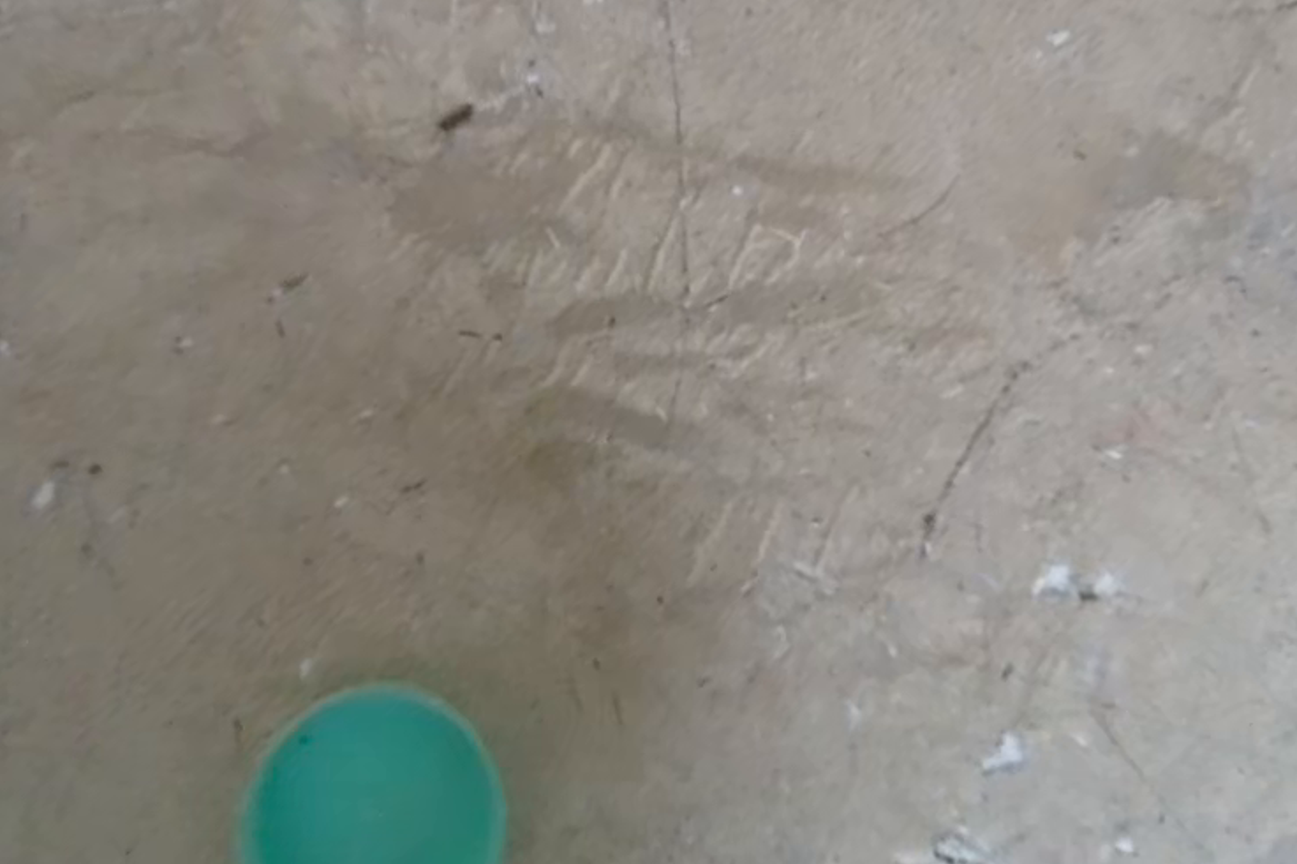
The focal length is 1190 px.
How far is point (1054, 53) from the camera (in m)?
0.151
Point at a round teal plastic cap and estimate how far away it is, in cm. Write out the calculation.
Location: (372, 824)
Edges: (238, 828), (504, 823)
Span in pixels = sqrt((504 - 238)**2 + (828 - 823)**2) = 266 px
True span ~ 2.6 cm
Depth = focal length * true span / span in pixels = 1190 * 2.6 / 266 = 11.6 cm
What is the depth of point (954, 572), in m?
0.142
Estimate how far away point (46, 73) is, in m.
0.127
